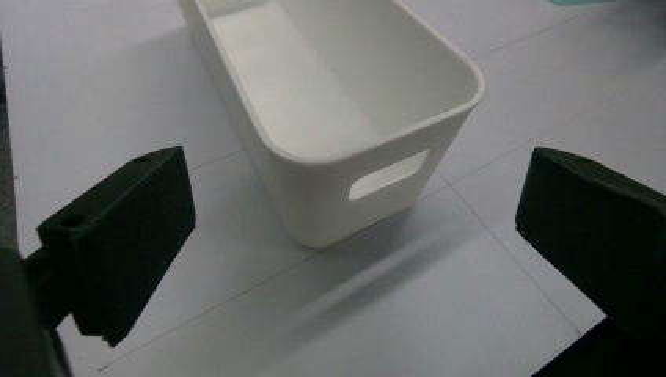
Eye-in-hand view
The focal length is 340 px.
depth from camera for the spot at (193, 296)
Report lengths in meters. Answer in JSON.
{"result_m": 0.186}
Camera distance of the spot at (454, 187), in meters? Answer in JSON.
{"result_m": 0.227}
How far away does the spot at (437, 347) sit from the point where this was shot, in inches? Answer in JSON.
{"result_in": 6.9}
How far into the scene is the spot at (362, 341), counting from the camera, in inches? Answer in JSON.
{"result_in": 6.9}
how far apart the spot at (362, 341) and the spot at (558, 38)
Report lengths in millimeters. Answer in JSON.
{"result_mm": 327}
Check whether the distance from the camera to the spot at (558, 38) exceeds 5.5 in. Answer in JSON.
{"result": true}
